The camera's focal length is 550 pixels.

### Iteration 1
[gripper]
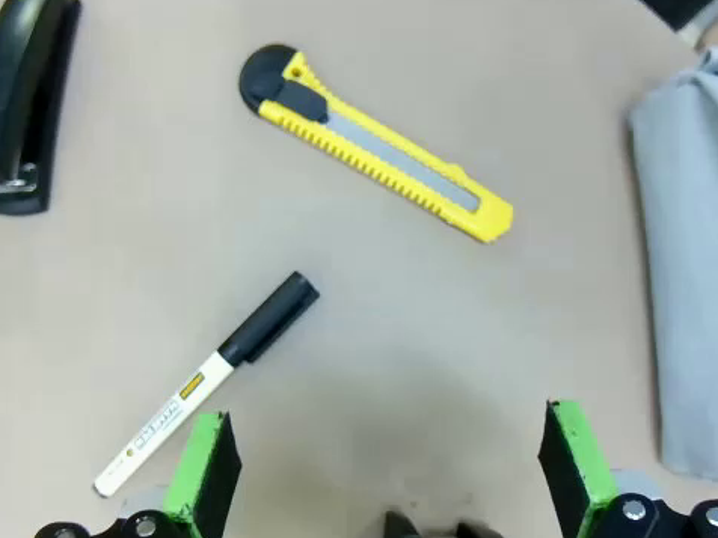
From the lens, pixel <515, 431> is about 25.0 centimetres away.
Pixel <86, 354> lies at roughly 23.1 centimetres from the camera.
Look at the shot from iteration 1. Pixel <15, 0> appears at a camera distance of 20.6 centimetres.

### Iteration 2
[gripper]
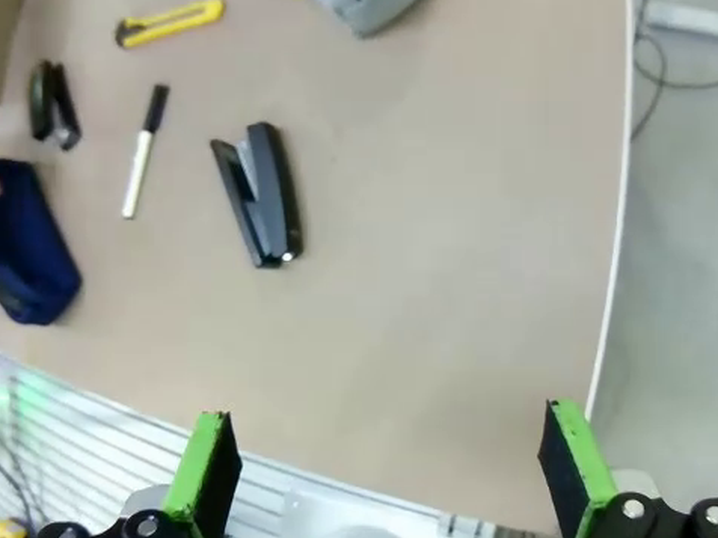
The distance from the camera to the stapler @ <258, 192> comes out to 43.5 centimetres.
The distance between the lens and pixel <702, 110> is 105.1 centimetres.
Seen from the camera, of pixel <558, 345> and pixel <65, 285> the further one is pixel <65, 285>.

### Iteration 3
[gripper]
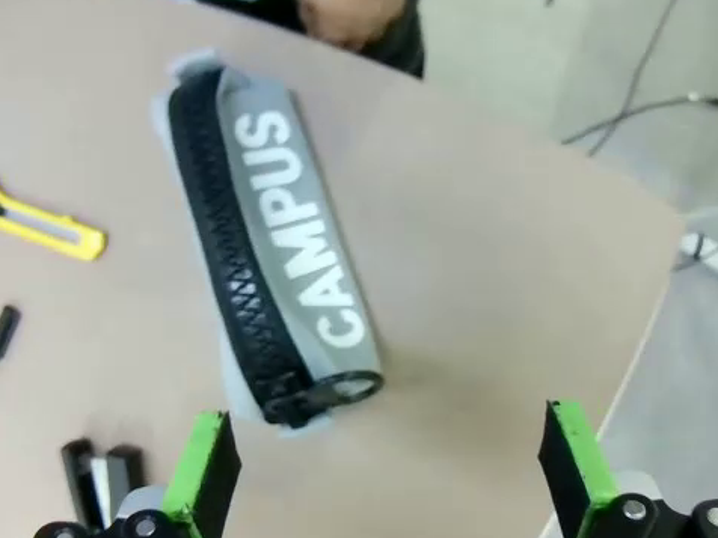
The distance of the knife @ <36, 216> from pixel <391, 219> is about 26.2 centimetres.
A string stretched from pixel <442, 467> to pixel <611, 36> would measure 126.8 centimetres.
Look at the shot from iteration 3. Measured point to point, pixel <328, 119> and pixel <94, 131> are 17.6 centimetres apart.

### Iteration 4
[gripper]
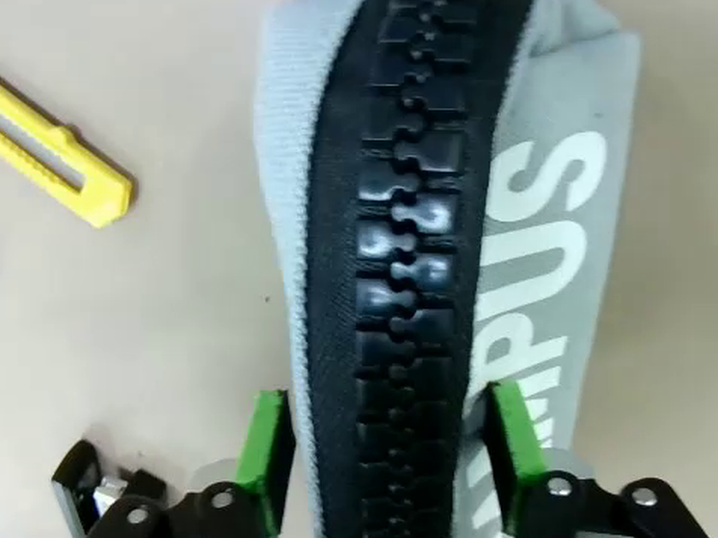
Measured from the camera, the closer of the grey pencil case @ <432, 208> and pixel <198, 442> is the grey pencil case @ <432, 208>.
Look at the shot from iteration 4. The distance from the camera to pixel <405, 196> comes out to 7.8 centimetres.

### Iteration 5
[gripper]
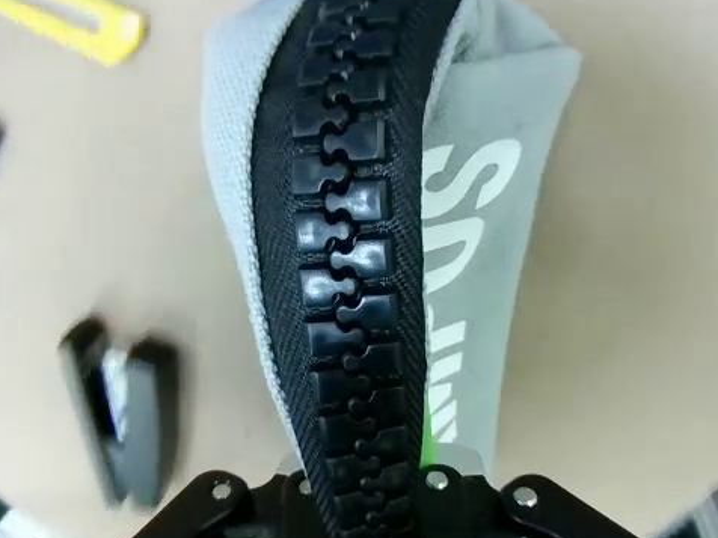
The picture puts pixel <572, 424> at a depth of 24.0 centimetres.
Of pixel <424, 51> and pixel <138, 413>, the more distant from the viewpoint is pixel <138, 413>.
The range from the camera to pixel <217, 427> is 27.8 centimetres.

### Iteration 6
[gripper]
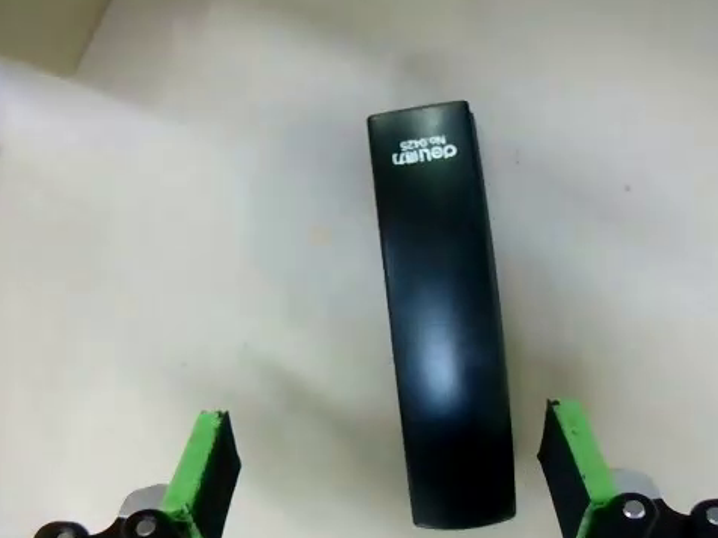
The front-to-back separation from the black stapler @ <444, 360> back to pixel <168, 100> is 5.6 centimetres.
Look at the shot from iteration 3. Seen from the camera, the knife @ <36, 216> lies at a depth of 36.4 centimetres.
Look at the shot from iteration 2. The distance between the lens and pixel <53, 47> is 59.0 centimetres.
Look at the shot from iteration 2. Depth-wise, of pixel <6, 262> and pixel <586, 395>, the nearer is pixel <586, 395>.
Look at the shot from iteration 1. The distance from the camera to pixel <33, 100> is 22.5 centimetres.
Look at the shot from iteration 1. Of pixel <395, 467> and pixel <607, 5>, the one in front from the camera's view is pixel <395, 467>.
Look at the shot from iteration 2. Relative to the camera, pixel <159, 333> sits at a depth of 50.9 centimetres.
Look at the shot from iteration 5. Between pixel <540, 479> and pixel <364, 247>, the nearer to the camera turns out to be pixel <364, 247>.
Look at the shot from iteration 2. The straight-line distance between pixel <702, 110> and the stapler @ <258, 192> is 110.1 centimetres.
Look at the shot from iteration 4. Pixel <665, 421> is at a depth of 17.3 centimetres.
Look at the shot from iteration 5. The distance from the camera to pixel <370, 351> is 7.5 centimetres.
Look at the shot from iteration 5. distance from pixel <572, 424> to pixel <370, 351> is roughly 20.2 centimetres
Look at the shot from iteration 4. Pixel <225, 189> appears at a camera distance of 17.3 centimetres.
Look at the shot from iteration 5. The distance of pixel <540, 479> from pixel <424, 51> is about 8.1 centimetres.
